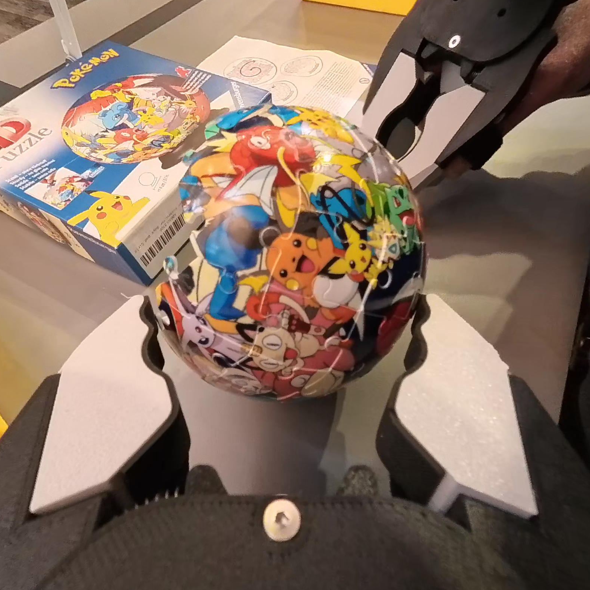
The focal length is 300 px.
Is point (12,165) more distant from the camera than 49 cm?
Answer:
no
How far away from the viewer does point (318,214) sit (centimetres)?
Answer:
~9.3 cm
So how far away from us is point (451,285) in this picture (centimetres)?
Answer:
~22.3 cm
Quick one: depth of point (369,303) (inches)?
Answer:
~3.9 in
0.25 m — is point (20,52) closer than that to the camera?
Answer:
no
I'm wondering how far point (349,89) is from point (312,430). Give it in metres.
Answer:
~0.366 m
